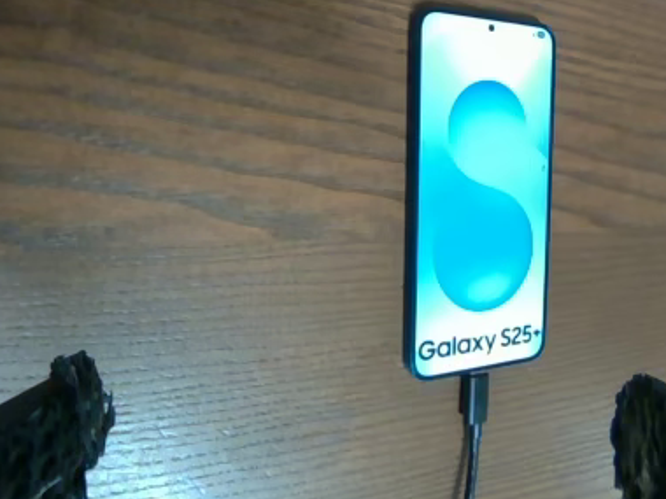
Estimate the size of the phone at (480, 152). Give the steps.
Actual size ≈ 15.7 cm
Opposite edges: (476, 367), (483, 12)
Size in pixels = √((483 - 476)² + (367 - 12)²) = 355 px
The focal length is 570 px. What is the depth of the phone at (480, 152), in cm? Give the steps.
Depth = focal length · actual size / size in pixels = 570 · 15.7 / 355 = 25.2 cm
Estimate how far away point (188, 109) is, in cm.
20.0
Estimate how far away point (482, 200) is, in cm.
25.1
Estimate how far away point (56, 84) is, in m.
0.181
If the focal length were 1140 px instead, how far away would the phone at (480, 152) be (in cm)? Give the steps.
Depth = focal length · actual size / size in pixels = 1140 · 15.7 / 355 = 50.4 cm
